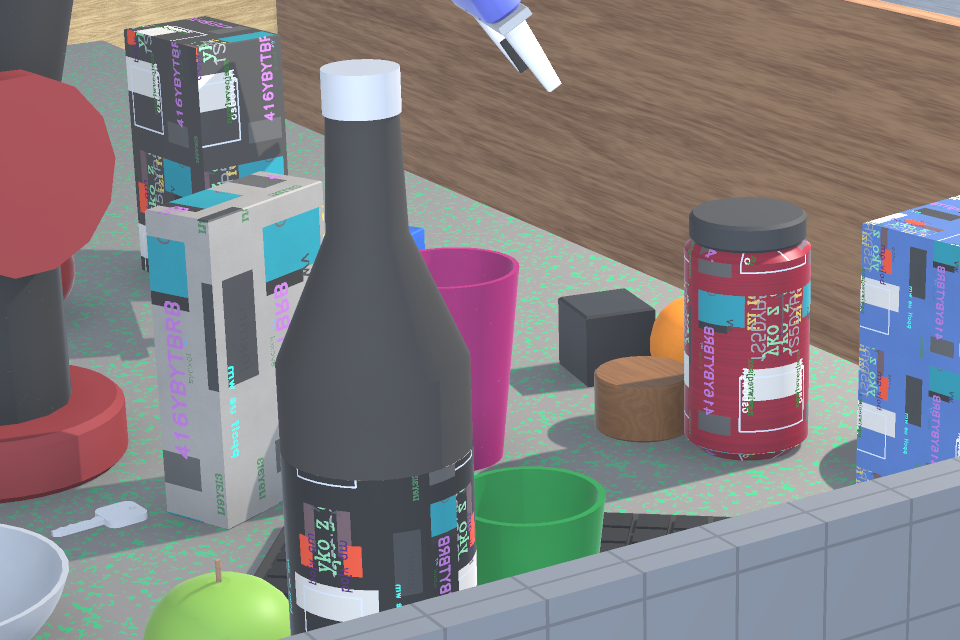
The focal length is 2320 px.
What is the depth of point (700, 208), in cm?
128.3
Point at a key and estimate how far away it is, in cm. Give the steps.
Pixel: (107, 518)
Endpoints: (51, 532), (144, 508)
Span in pixels = √((144 - 51)² + (532 - 508)²) = 96 px
True span ≈ 5.1 cm
Depth = focal length · true span / span in pixels = 2320 · 5.1 / 96 = 123.2 cm
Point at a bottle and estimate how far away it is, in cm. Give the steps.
Pixel: (372, 386)
Endpoints: (279, 350), (462, 339)
Span in pixels = √((462 - 279)² + (350 - 339)²) = 183 px
True span ≈ 7.0 cm
Depth = focal length · true span / span in pixels = 2320 · 7.0 / 183 = 88.7 cm
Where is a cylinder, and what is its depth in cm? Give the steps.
Pixel: (640, 399)
Endpoints: (594, 399), (683, 399)
Span in pixels = 683 - 594 = 89 px
True span ≈ 5.1 cm
Depth = focal length · true span / span in pixels = 2320 · 5.1 / 89 = 132.9 cm
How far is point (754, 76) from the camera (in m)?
1.833
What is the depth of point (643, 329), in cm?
141.0
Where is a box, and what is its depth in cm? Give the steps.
Pixel: (227, 336)
Endpoints: (232, 181), (257, 514)
Span in pixels = √((257 - 232)² + (514 - 181)²) = 334 px
True span ≈ 17.7 cm
Depth = focal length · true span / span in pixels = 2320 · 17.7 / 334 = 122.9 cm
